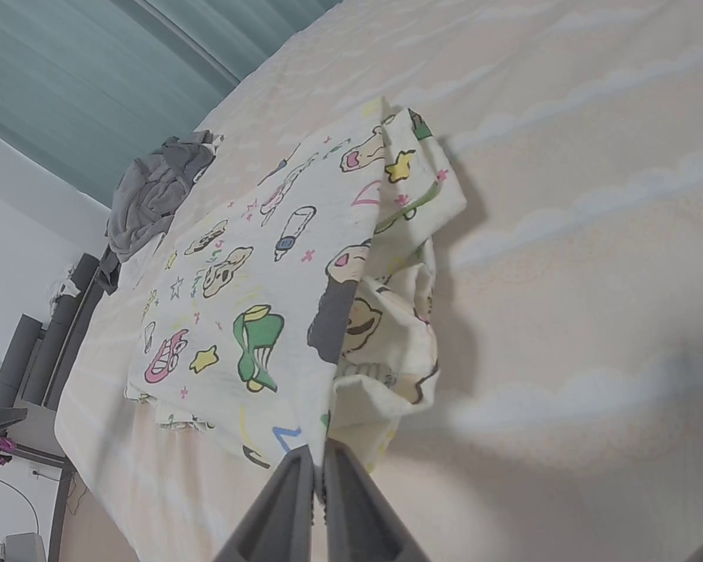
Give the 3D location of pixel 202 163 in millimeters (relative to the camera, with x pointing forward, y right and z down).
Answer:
(623, -338, -276)

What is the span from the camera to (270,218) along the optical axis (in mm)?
191

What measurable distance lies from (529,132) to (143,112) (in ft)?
6.611

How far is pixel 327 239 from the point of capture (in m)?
0.134

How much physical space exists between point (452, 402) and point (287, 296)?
0.079m

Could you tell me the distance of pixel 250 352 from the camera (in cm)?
11.9

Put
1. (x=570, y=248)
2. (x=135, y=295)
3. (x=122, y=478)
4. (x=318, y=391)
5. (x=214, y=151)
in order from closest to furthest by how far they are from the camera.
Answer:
(x=318, y=391) → (x=570, y=248) → (x=122, y=478) → (x=135, y=295) → (x=214, y=151)

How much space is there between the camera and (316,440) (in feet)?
0.253

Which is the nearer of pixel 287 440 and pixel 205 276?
pixel 287 440

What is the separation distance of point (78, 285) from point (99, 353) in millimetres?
1911

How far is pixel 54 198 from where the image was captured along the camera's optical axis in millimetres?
1636

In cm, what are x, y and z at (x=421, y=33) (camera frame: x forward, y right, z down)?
(29.4, 8.9, -28.6)

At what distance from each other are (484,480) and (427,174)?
0.435 ft

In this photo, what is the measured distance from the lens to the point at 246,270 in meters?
0.166

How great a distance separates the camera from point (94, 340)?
1.978ft

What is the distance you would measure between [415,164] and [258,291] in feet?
0.334

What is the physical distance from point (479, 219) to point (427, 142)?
5.2 cm

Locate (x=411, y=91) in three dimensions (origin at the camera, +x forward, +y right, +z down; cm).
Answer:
(23.7, 5.6, -16.2)

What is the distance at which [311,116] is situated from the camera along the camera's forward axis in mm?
344

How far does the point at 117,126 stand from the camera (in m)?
1.427

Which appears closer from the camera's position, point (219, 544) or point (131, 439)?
point (219, 544)

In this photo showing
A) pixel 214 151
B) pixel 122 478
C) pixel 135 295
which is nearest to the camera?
pixel 122 478
